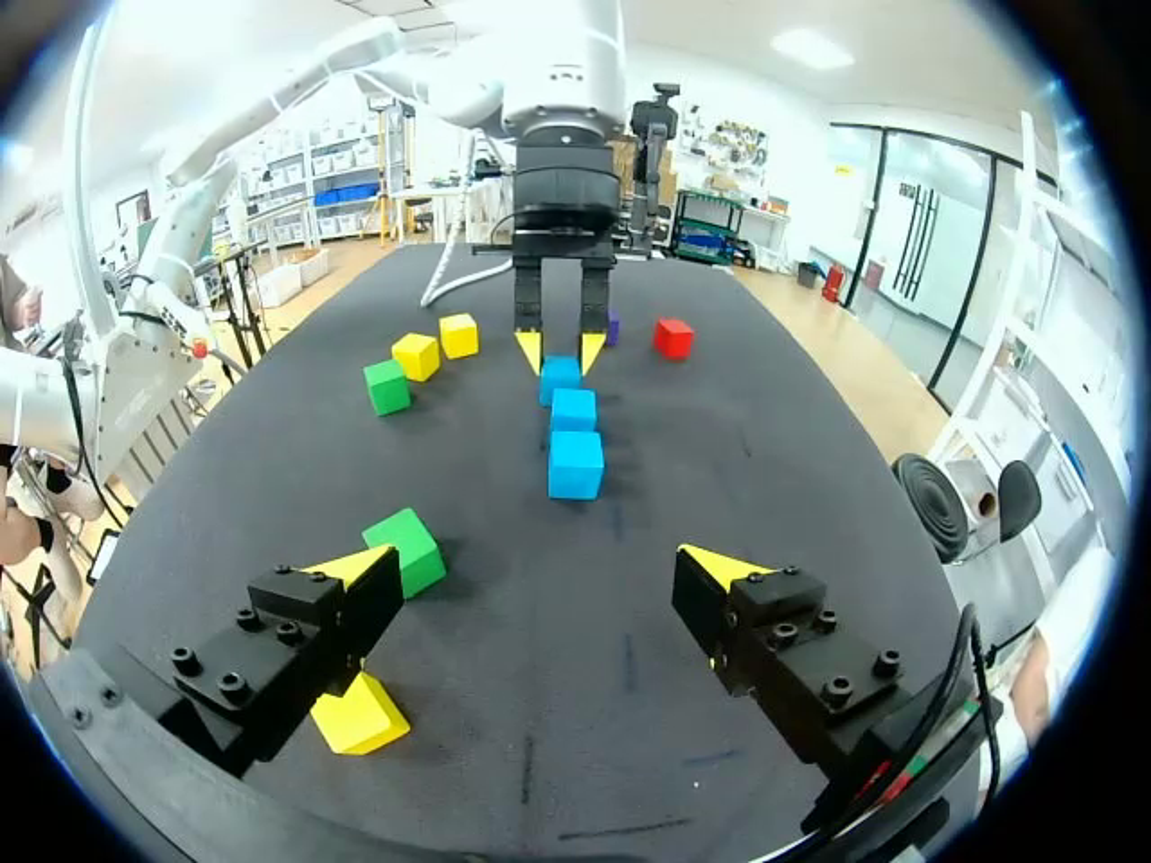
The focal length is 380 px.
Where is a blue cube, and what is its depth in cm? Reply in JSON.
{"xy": [578, 450], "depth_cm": 22.4}
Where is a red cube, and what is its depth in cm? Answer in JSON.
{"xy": [673, 333], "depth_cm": 36.2}
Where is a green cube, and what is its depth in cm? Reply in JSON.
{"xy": [421, 565], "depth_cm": 16.4}
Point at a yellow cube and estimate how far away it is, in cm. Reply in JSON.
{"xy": [418, 351], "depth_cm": 30.3}
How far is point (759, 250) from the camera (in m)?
3.708
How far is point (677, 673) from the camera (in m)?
0.148
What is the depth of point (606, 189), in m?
0.195
